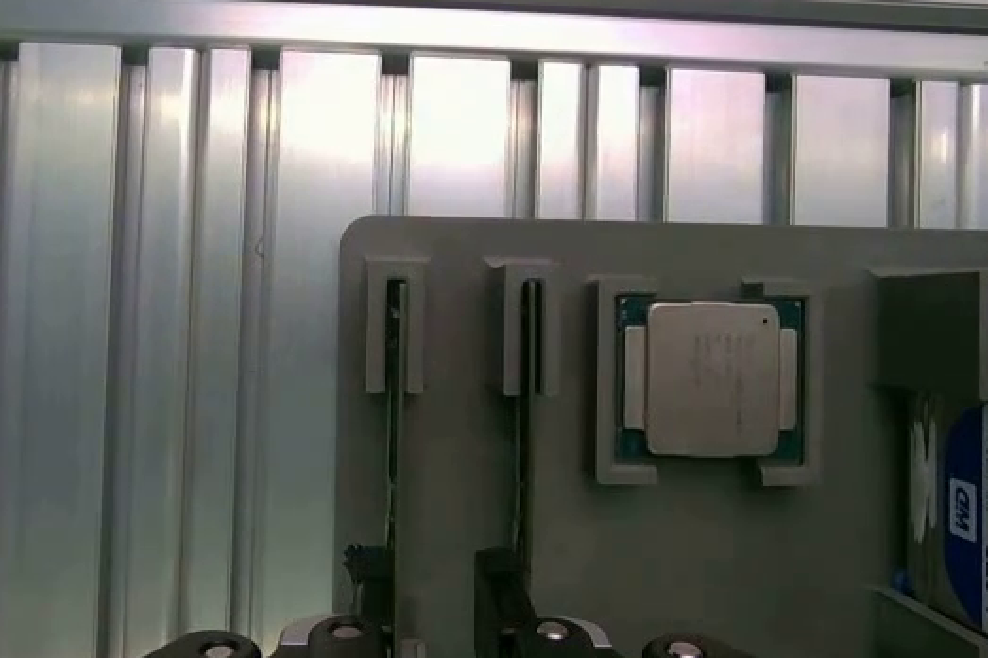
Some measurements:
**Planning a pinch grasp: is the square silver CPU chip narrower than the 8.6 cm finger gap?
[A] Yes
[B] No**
[A] Yes

